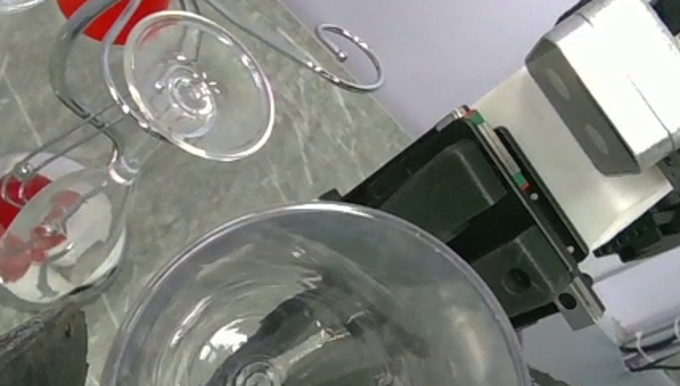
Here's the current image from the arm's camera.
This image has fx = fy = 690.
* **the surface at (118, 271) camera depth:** 59 centimetres.
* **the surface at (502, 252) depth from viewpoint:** 21 centimetres.
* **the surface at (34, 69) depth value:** 64 centimetres.
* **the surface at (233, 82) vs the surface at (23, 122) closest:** The surface at (233, 82).
